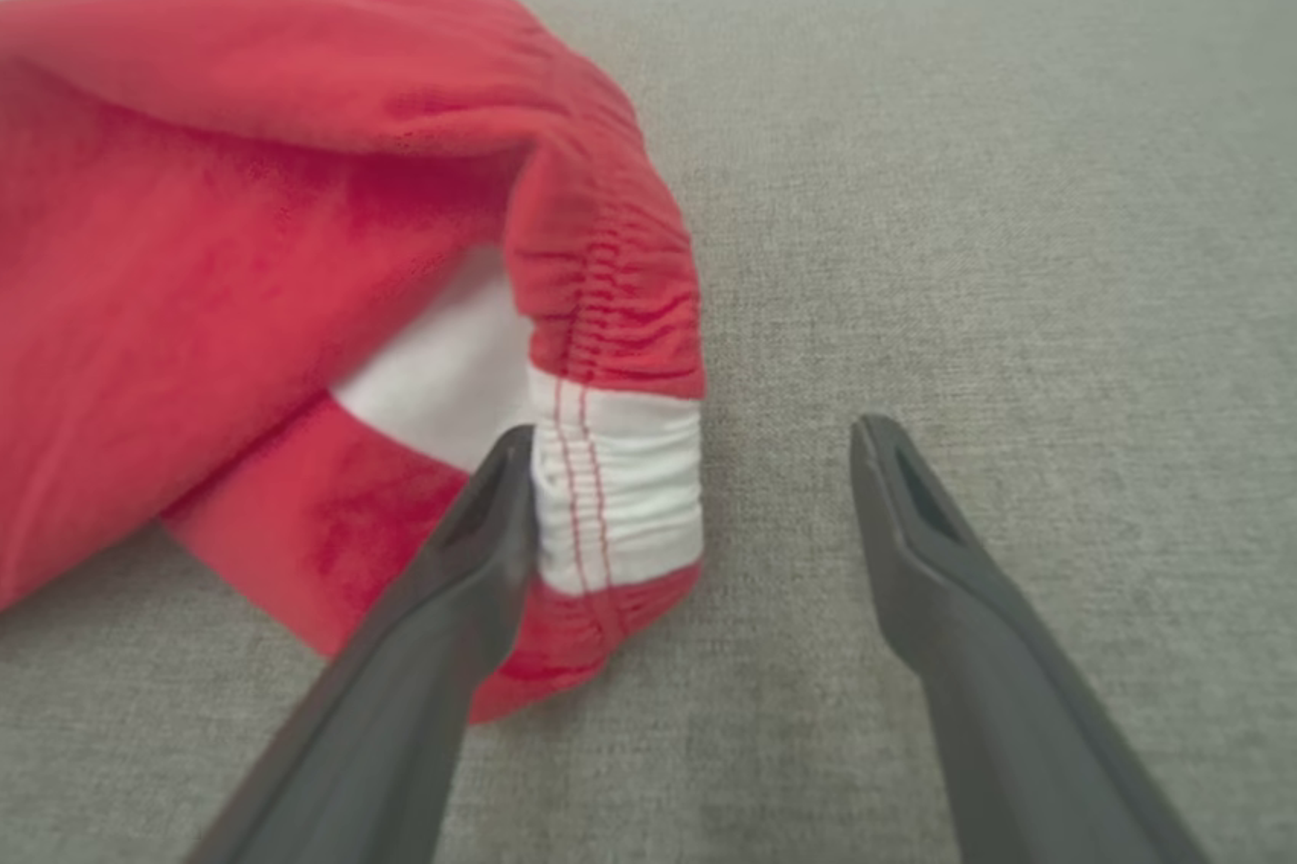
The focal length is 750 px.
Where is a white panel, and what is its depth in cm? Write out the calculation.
Location: (613, 483)
Edge pixels: (615, 391), (620, 586)
Size in pixels = √((620 - 615)² + (586 - 391)²) = 195 px
Real size ≈ 2.5 cm
Depth = focal length · real size / size in pixels = 750 · 2.5 / 195 = 9.6 cm
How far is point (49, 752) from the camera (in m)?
0.119
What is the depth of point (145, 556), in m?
0.138
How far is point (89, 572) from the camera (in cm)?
13.8
